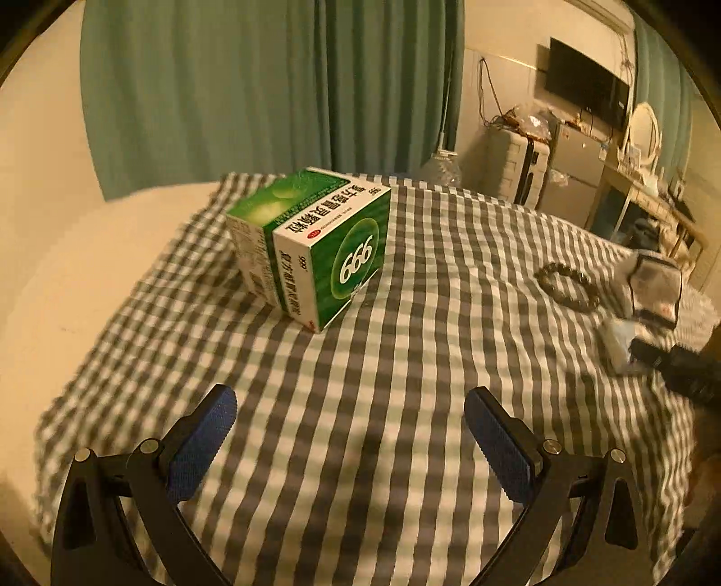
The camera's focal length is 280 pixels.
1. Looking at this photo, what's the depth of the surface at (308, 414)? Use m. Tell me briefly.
The surface at (308, 414) lies at roughly 0.147 m from the camera.
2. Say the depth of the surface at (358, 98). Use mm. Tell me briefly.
The camera is separated from the surface at (358, 98) by 1421 mm.
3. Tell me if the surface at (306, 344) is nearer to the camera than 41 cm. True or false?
True.
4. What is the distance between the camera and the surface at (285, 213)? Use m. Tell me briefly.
Measured from the camera, the surface at (285, 213) is 0.151 m away.
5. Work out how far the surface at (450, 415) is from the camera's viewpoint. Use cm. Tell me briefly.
The depth of the surface at (450, 415) is 14.5 cm.
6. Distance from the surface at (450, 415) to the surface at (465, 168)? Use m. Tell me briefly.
The surface at (465, 168) and the surface at (450, 415) are 1.851 m apart.
